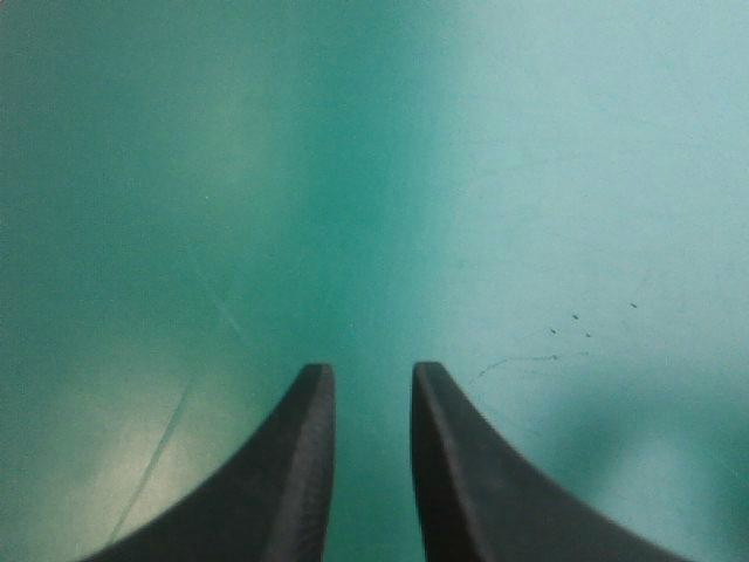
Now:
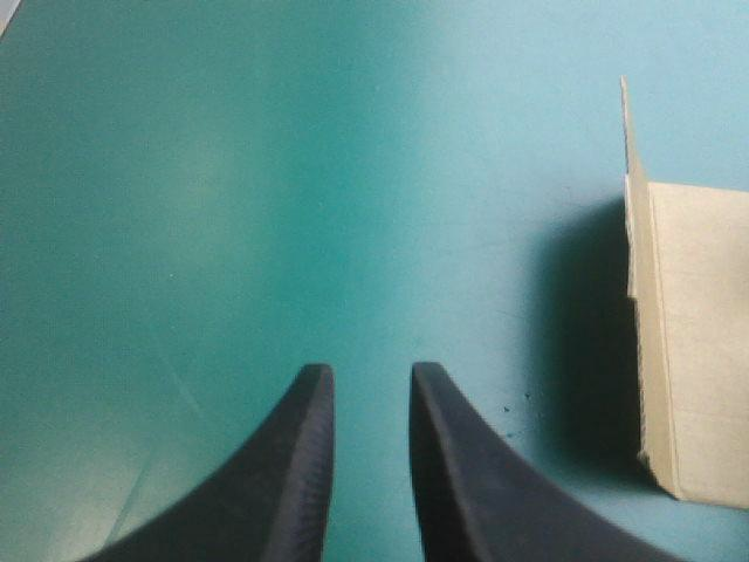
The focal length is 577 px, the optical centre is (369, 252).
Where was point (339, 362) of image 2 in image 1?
[379, 283]
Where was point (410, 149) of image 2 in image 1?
[452, 61]
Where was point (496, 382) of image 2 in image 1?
[542, 304]
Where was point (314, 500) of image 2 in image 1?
on the gripper
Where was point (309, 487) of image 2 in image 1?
on the gripper
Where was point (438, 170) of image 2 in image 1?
[483, 83]
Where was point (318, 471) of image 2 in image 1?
on the gripper
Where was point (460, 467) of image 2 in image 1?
on the gripper
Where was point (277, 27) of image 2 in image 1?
out of view
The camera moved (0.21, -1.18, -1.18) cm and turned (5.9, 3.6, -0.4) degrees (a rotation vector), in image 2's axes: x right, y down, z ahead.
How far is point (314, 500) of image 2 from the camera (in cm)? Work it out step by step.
Same point in image 1: it moves with the camera, so can't triangulate
Depth by eye ~ 8.8 cm
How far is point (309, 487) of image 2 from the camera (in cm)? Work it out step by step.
Same point in image 1: it moves with the camera, so can't triangulate
Depth by eye ~ 8.3 cm
